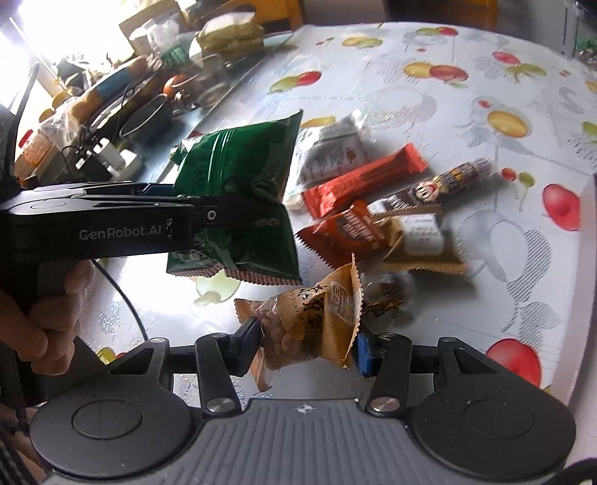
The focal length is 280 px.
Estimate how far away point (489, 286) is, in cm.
17.9
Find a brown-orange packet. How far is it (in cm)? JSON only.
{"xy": [347, 231], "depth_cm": 21.4}
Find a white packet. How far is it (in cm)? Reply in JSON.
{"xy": [332, 153], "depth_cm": 26.3}
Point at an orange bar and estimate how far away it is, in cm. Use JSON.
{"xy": [366, 179], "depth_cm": 24.4}
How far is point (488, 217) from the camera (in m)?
0.20
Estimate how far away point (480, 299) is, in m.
0.18
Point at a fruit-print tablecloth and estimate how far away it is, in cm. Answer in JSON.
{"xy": [429, 112], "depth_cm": 27.9}
